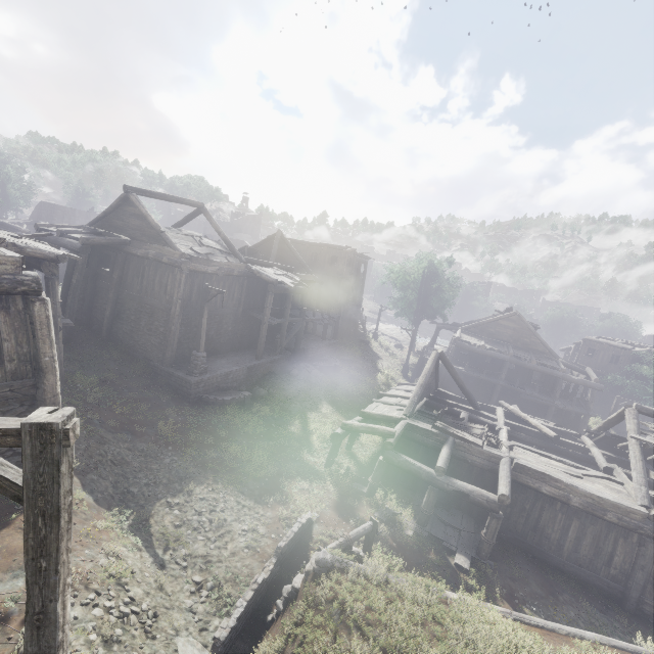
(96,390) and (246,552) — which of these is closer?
(246,552)

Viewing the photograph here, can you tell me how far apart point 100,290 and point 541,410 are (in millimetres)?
35727

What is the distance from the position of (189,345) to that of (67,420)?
16540 millimetres

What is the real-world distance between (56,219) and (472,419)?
56.4 metres

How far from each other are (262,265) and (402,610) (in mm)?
21966

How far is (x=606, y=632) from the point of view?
10.6m

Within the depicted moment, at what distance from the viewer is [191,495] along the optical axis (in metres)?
11.5

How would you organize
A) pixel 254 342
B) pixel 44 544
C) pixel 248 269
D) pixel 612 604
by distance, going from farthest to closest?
pixel 254 342, pixel 248 269, pixel 612 604, pixel 44 544

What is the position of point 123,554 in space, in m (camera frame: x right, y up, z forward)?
(-5.13, -5.72, 8.23)

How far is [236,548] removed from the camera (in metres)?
10.1

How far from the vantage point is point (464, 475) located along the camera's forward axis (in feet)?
47.5

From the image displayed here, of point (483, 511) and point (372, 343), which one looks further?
point (372, 343)

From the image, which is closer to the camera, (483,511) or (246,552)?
(246,552)

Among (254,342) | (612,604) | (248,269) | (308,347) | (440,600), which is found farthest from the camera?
(308,347)

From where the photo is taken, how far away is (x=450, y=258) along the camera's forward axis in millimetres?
42844

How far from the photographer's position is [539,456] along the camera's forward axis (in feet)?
49.8

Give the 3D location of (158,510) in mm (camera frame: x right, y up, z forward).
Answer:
(-5398, -5890, 10500)

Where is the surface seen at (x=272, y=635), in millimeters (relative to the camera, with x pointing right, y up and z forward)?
(-1245, -7015, 7445)

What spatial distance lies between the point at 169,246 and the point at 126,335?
19.1ft

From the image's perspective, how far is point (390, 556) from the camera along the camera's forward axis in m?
11.4

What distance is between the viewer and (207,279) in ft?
61.3

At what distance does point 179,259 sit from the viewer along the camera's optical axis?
55.8 ft

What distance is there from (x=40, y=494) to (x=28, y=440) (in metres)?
0.55
